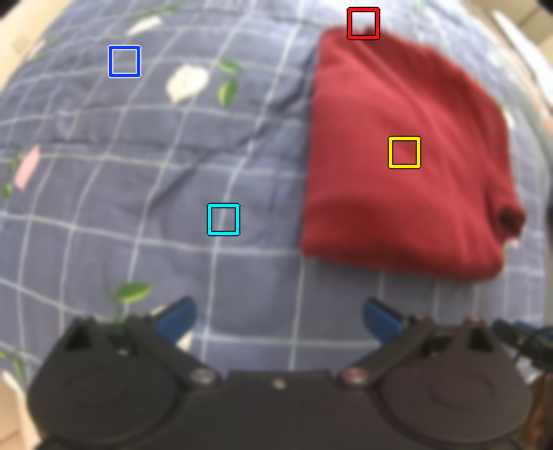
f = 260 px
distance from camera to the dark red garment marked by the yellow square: 17 cm
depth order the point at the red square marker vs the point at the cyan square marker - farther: the point at the red square marker
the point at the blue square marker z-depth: 20 cm
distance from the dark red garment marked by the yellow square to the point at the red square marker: 27 cm
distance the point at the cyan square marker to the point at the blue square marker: 23 cm
